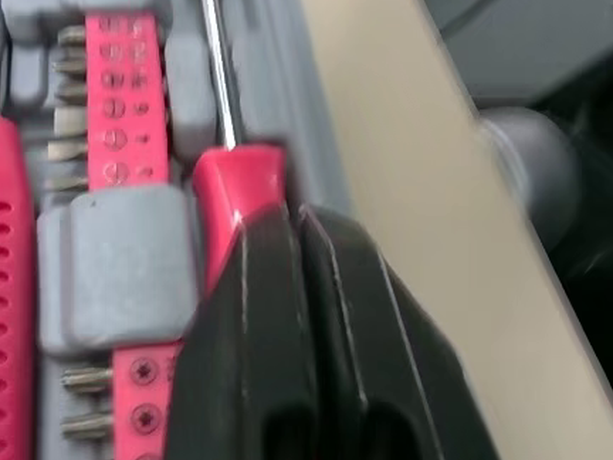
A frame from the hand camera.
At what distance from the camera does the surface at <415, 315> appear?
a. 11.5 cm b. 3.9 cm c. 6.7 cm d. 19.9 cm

c. 6.7 cm

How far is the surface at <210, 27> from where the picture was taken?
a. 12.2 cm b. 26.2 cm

a. 12.2 cm

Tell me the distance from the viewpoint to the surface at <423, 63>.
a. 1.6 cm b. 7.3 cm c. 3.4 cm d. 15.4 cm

d. 15.4 cm

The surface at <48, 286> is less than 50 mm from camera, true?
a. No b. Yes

a. No

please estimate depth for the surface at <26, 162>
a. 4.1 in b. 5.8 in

a. 4.1 in

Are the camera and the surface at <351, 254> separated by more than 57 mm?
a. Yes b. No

a. Yes

